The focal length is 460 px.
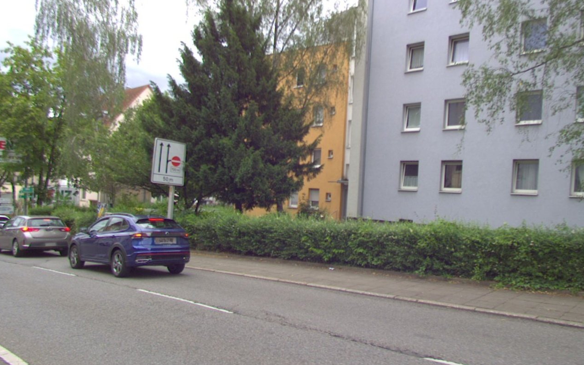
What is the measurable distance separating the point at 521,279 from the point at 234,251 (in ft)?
30.2

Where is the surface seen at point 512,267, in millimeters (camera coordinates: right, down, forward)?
(4631, 1734, 9432)

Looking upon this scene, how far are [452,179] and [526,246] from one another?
11.8 meters

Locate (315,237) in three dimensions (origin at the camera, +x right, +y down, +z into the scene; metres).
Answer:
(0.68, 1.50, 12.81)

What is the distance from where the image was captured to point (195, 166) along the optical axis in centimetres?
1817

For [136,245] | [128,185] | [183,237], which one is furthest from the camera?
[128,185]

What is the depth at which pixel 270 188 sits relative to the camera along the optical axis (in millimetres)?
17232

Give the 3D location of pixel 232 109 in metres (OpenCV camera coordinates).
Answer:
(-2.25, -2.68, 17.55)

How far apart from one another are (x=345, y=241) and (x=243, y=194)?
743 centimetres

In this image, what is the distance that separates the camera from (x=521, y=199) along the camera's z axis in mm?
17973

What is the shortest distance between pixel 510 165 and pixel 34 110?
3001cm

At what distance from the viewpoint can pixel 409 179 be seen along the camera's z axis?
2191 cm

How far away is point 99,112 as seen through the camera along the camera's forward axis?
2784 cm

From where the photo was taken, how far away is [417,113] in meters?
21.9

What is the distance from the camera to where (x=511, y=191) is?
1825 cm

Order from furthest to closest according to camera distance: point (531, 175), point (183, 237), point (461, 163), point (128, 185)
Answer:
point (128, 185) → point (461, 163) → point (531, 175) → point (183, 237)

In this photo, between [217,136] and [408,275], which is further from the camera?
[217,136]

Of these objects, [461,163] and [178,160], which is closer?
[178,160]

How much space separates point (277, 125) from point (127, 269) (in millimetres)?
9428

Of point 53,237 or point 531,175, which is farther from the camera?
point 531,175

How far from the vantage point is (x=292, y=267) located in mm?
13490

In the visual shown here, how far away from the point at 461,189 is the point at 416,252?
10.5 meters

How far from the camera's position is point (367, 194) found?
75.4 feet
